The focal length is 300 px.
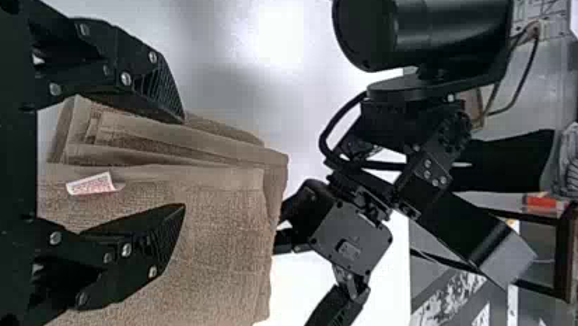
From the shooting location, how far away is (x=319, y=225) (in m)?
0.242

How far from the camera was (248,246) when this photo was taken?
0.733 ft

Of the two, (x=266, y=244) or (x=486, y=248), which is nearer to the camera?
(x=486, y=248)

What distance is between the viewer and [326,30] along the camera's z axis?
41.3 cm

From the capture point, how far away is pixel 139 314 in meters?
0.219

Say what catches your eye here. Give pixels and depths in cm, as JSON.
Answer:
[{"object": "small white label", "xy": [91, 183], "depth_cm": 20.9}]

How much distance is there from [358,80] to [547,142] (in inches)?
58.80

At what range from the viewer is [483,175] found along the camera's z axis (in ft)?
5.439

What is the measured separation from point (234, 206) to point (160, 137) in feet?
0.293

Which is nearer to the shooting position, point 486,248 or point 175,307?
point 486,248

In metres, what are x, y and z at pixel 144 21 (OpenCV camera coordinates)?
(-0.126, -0.124, 0.265)

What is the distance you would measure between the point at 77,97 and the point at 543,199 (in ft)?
20.416

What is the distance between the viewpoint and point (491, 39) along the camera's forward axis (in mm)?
222

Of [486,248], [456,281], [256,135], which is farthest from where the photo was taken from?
[456,281]

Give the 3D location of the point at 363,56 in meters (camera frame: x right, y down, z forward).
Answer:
(0.056, -0.080, 0.228)

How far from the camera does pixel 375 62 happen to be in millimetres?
223

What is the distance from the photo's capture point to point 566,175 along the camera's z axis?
1.362 m

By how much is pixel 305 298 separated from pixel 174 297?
0.231 metres
